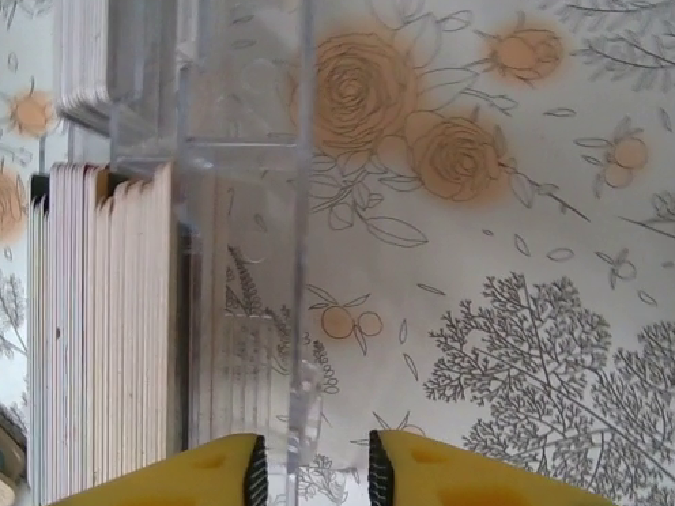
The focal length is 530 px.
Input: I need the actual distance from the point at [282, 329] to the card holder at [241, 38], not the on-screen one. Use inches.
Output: ~4.0 inches
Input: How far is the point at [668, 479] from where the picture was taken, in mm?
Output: 173 millimeters from the camera.
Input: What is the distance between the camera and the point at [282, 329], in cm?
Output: I'd estimate 18.3 centimeters.
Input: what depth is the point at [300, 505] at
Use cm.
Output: 18.7 centimeters.
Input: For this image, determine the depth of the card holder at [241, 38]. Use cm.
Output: Approximately 18.1 centimeters.
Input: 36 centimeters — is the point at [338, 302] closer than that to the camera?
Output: yes
